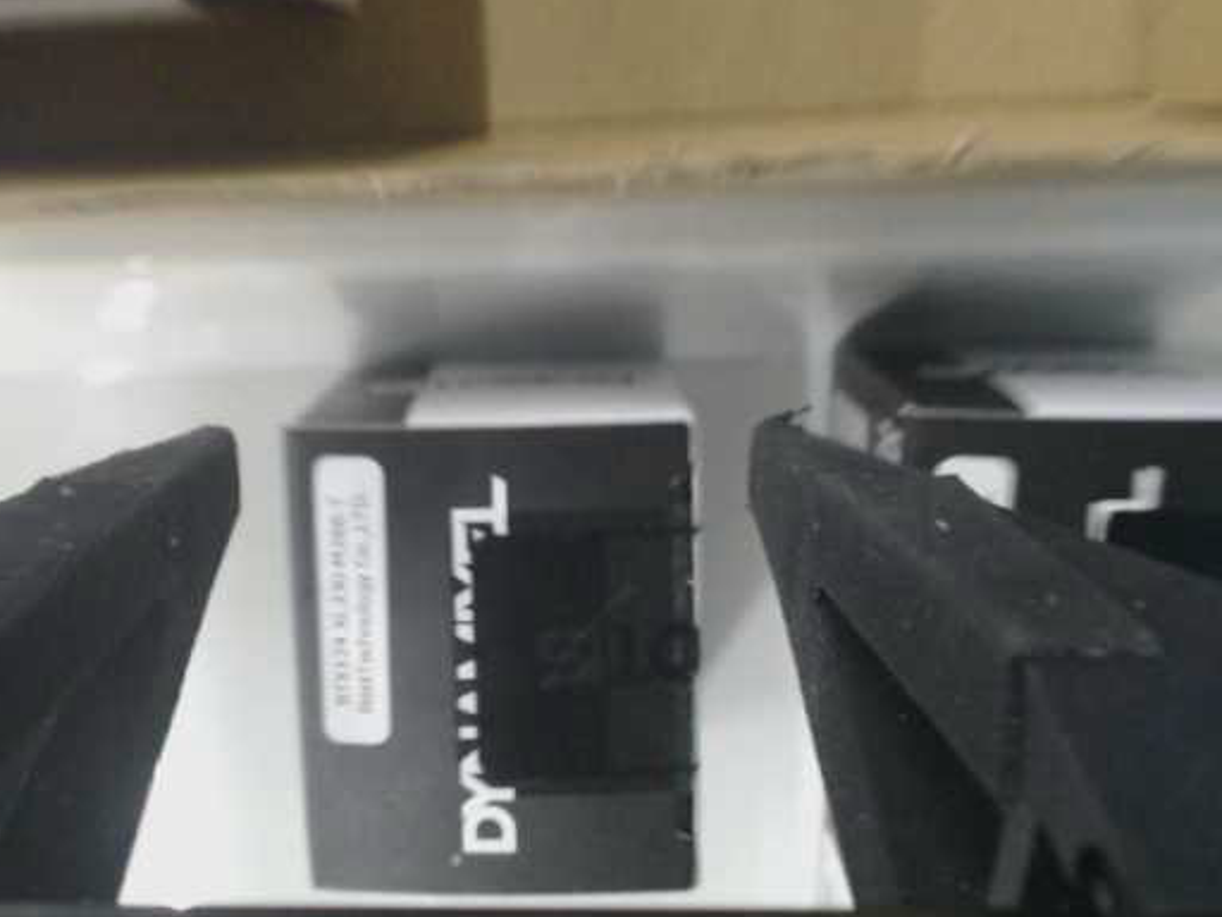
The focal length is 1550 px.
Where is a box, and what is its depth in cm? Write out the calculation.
Location: (492, 517)
Edges: (299, 632), (693, 626)
Span in the image = √((693 − 299)² + (632 − 626)²) = 394 px
Physical span ≈ 4.5 cm
Depth = focal length × physical span / span in the image = 1550 × 4.5 / 394 = 17.7 cm
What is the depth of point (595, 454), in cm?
17.3
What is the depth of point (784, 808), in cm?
24.1
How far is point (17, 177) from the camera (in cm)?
23.3
